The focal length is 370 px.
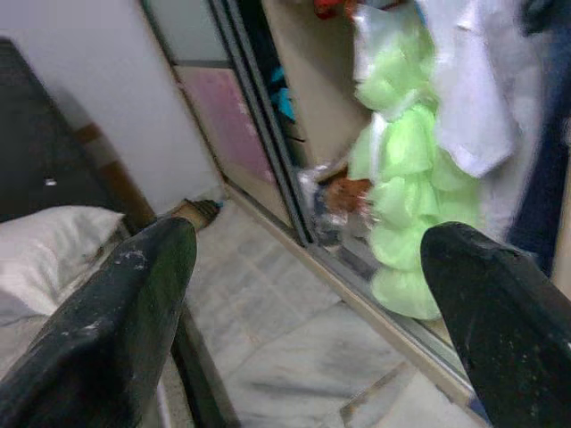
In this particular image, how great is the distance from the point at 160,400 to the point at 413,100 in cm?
68.6

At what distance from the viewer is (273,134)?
97.1cm

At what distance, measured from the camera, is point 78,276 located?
2.803ft

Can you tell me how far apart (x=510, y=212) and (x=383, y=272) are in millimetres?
300

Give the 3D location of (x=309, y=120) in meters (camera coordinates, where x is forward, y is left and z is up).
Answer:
(1.003, -0.058, 0.256)

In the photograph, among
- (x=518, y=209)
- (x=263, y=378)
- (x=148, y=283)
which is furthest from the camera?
(x=263, y=378)

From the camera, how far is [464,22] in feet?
1.416

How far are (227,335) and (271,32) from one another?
0.825m

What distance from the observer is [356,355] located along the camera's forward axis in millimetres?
879

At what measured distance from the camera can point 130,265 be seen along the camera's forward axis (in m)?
0.068

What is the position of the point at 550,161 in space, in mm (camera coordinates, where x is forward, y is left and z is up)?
(327, -238, 47)

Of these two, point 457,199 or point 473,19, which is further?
point 457,199

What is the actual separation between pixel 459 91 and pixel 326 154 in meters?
0.608

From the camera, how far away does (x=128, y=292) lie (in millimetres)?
62

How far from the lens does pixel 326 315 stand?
3.259 feet

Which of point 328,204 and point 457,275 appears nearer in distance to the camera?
point 457,275

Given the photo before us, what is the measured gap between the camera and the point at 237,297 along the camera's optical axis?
3.766 feet

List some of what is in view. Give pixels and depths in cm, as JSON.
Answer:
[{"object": "green plush toy", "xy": [405, 192], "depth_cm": 64.8}]
